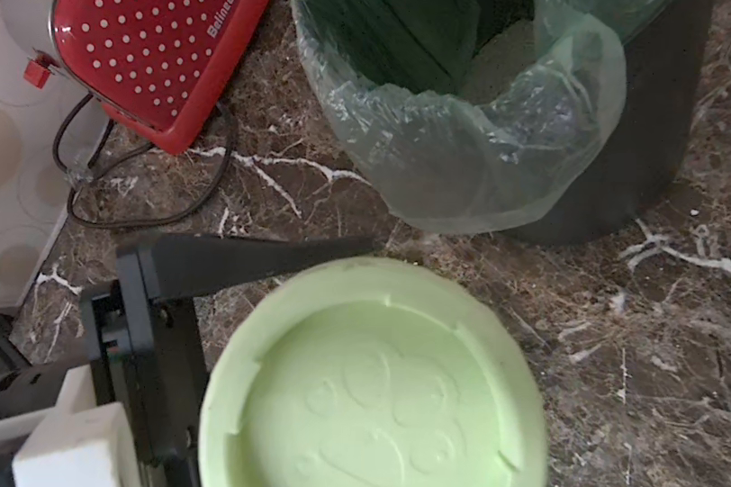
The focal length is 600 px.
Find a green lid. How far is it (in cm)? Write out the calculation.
Position in the image: (370, 414)
Edge pixels: (200, 449), (545, 449)
Size in the image = 545 - 200 = 345 px
Actual size ~ 7.6 cm
Depth = focal length * actual size / size in the image = 600 * 7.6 / 345 = 13.2 cm
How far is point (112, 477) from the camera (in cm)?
12.9
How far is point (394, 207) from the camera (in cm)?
29.4
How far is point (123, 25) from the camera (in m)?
0.558
